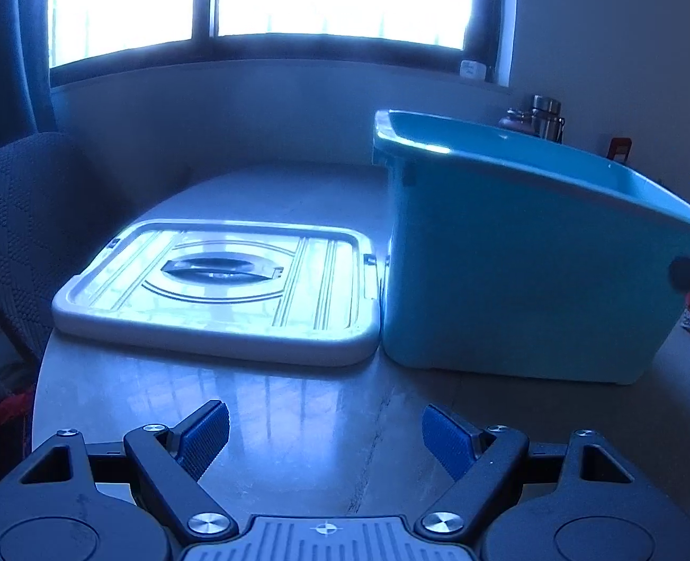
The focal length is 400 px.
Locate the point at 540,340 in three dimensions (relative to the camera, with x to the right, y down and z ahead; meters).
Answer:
(0.153, 0.044, 0.283)

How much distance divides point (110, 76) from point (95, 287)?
2.508ft

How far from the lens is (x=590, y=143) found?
811 mm

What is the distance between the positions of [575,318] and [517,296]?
0.057 meters

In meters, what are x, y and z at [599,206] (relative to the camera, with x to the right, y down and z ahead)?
(0.159, -0.049, 0.210)

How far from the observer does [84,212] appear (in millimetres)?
777

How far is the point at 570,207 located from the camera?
21.5 cm

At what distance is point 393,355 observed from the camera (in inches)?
12.44

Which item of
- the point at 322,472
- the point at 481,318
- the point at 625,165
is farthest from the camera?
the point at 625,165

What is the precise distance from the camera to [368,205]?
65.4 centimetres

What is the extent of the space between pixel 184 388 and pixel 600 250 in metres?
0.315

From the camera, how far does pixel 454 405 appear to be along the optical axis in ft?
0.928

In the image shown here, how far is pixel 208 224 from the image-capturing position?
1.612 ft

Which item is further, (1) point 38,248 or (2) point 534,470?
(1) point 38,248

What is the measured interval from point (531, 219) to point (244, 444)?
0.232 meters

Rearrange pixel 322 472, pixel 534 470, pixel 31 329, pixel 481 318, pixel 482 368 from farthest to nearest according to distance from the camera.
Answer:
pixel 31 329 > pixel 482 368 > pixel 481 318 > pixel 322 472 > pixel 534 470

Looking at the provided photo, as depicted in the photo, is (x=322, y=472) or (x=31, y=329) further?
(x=31, y=329)

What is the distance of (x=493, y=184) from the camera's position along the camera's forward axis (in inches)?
8.51

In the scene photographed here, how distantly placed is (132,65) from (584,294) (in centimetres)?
114.5

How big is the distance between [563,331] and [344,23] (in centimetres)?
96.6

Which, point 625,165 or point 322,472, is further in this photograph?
point 625,165

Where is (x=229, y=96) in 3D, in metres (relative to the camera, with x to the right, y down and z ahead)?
(-0.263, -0.434, 0.830)

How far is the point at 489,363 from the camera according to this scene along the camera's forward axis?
302 mm
